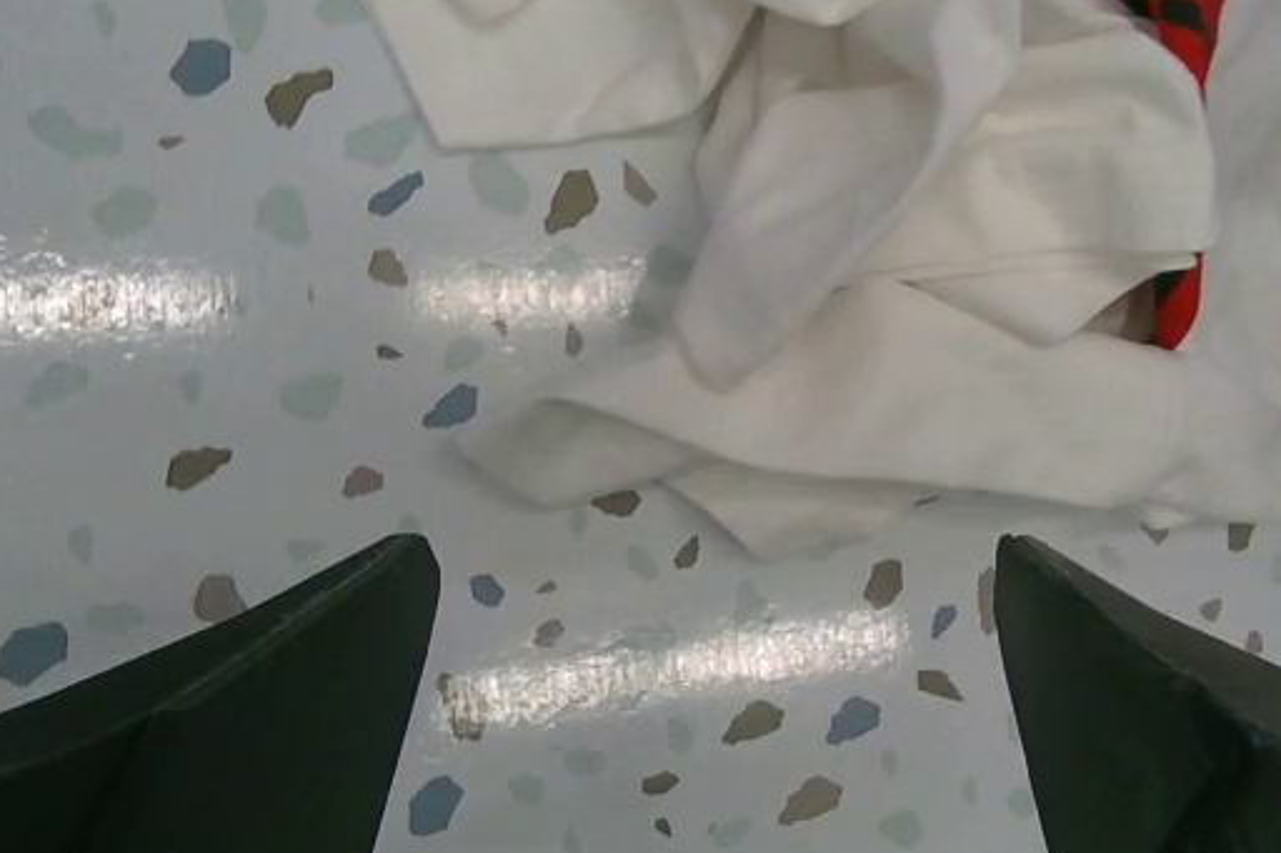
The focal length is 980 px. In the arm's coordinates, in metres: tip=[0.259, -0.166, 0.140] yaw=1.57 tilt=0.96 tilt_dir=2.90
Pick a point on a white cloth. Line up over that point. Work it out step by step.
White cloth: at (944, 251)
Where the gripper would land: (575, 522)
Gap right in the image ~ 0.083 m
Gap up in the image ~ 0.070 m
Image right, in the arm's axes = (cos(yaw), sin(yaw)) = (cos(1.57), sin(1.57)) = (0.001, 1.000)
Image up, in the arm's axes = (-sin(yaw), cos(yaw)) = (-1.000, 0.001)
Move = gap right * image right + gap up * image up = 0.083 * (0.001, 1.000) + 0.070 * (-1.000, 0.001) = (-0.070, 0.083) m
New position = tip + move = (0.259, -0.166) + (-0.070, 0.083) = (0.189, -0.083) m
Length of the move = sqrt((-0.070)**2 + 0.083**2) = 0.109 m
Lined up before moving (within 0.02 m)? 0.109 >= 0.02, so no
